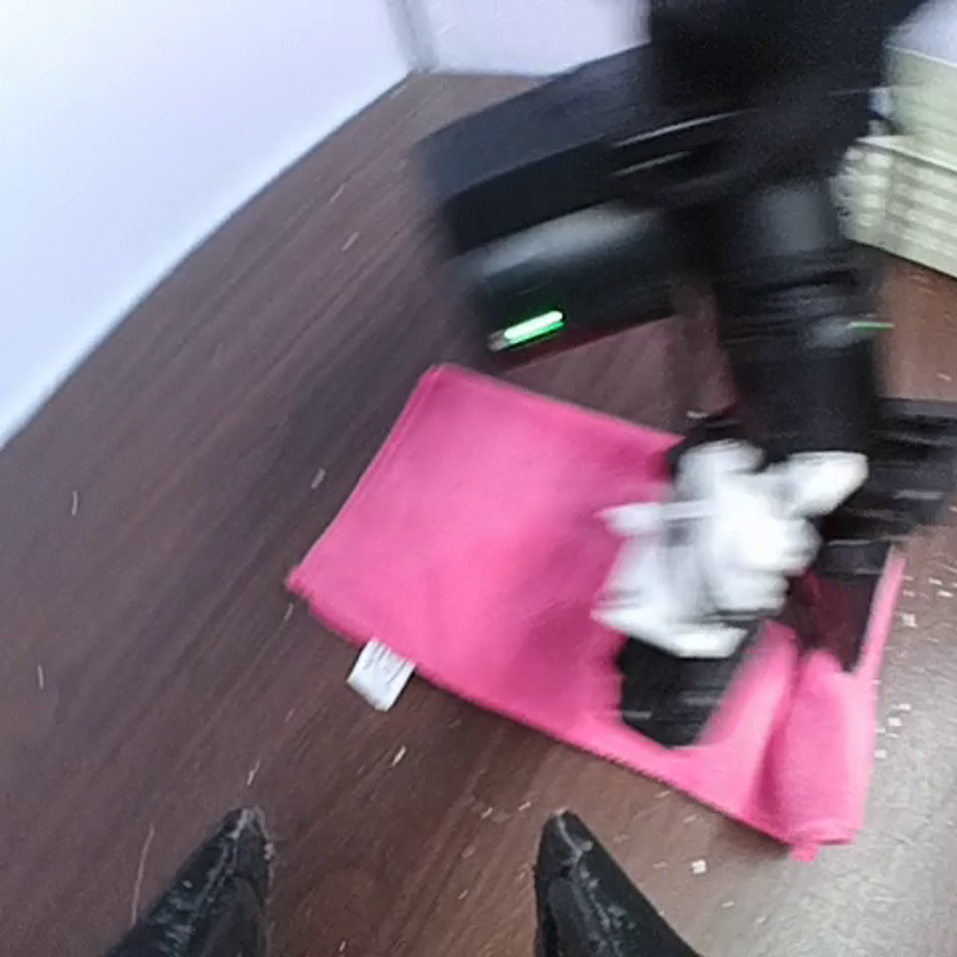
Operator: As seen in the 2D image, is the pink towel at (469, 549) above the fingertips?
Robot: yes
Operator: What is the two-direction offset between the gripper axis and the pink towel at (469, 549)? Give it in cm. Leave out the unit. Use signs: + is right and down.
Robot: [3.3, 6.2]
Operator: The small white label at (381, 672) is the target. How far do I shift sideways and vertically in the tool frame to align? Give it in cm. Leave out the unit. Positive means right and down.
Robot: [-0.7, 10.7]
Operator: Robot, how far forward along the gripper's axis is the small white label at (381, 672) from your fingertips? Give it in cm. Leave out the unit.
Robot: 17.5
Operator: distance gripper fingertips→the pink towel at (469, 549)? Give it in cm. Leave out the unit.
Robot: 22.1
